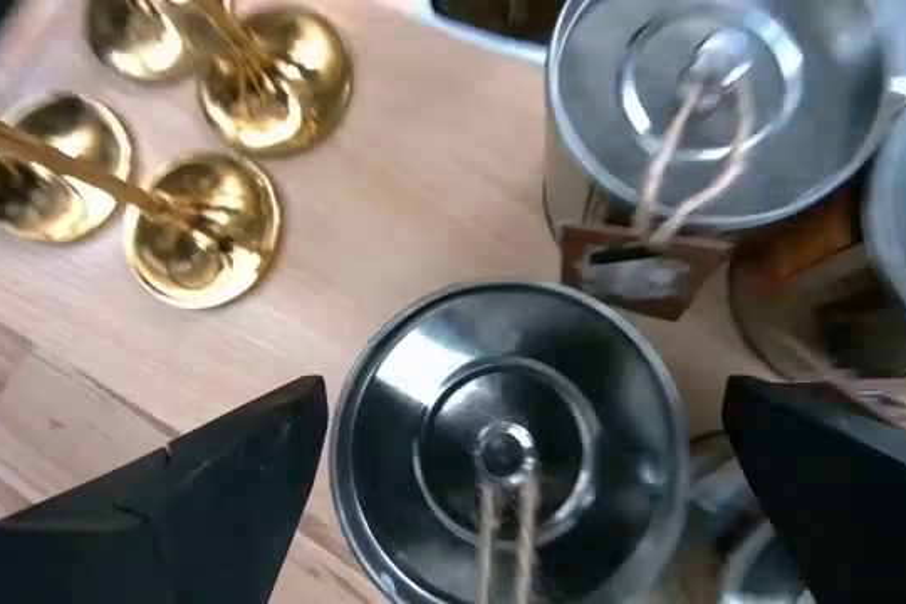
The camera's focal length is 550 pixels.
**Someone directly in front of the camera, looking back at it, wants to face the twine tag @ <645, 277>. Should they turn right or left?**
left

**Compared with the spot now at the image centre, does the twine tag @ <645, 277> slip out of the picture earlier or later when the camera turns right?**
later

